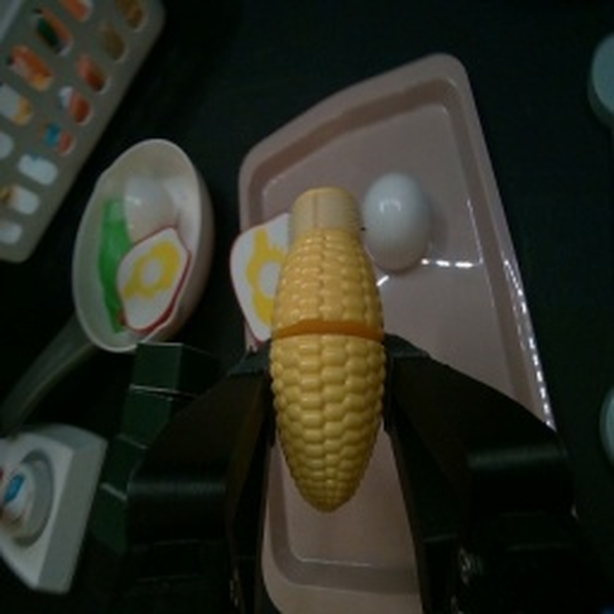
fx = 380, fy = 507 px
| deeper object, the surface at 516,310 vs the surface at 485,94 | The surface at 485,94. |
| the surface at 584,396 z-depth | 16.7 cm. |
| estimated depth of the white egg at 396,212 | 19.4 cm. |
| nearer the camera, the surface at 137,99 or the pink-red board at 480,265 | The pink-red board at 480,265. |
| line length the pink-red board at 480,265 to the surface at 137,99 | 32.4 cm. |
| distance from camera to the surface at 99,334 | 26.5 cm. |
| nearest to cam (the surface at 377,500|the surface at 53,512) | The surface at 377,500. |
